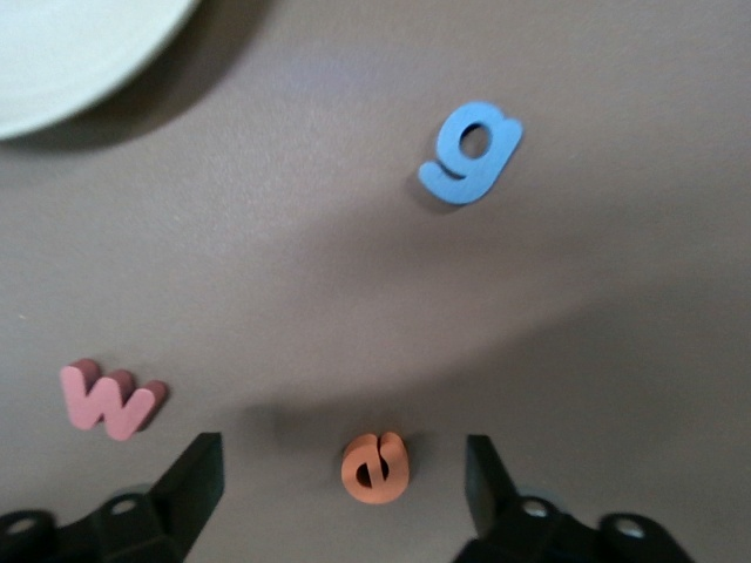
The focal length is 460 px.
1. sideways move needed to align with the cream-white plate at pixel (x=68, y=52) in millimetres? No need to be exact.
89 to the left
2. Along the viewing direction, how far away is the cream-white plate in millimetres? No need to be exact.
145
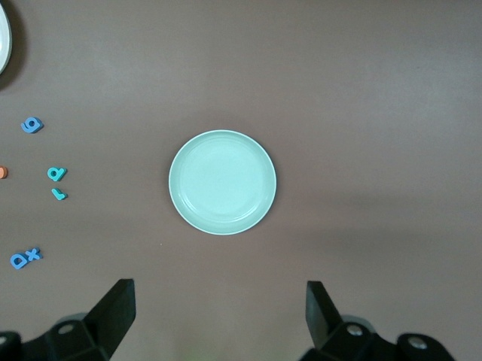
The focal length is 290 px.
3. sideways move needed to align with the green plate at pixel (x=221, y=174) in millimetres? No need to be exact.
26 to the left
4. Along the viewing direction, how far away is the green plate in millimetres? No need to be exact.
556
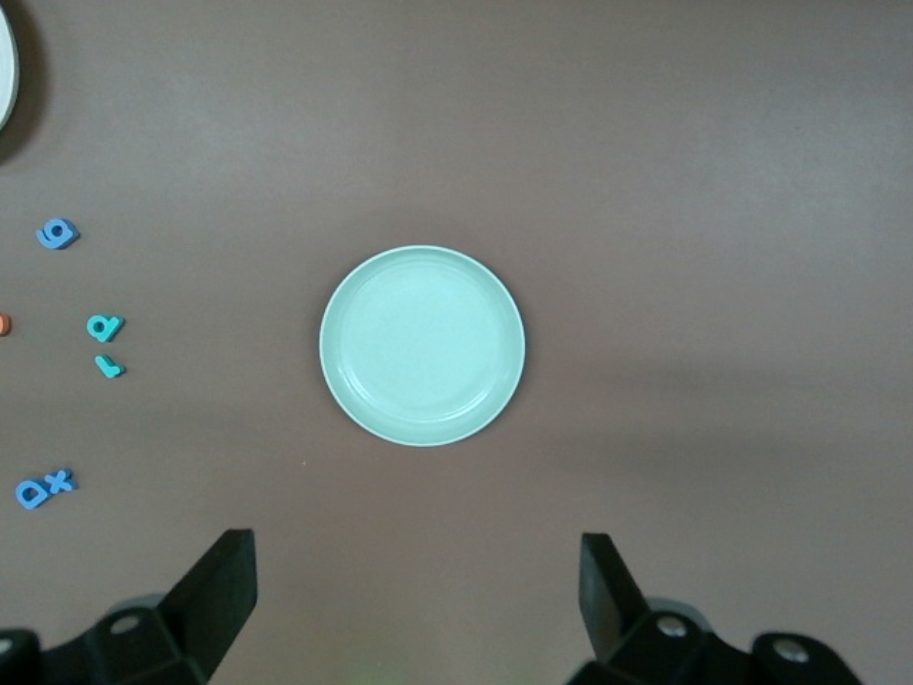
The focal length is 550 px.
5. sideways move needed to align with the green plate at pixel (x=422, y=346) in millimetres? No need to be exact.
23 to the left
6. Along the viewing direction, how far away is the green plate at pixel (x=422, y=346) in millimetres? No need to be exact.
554
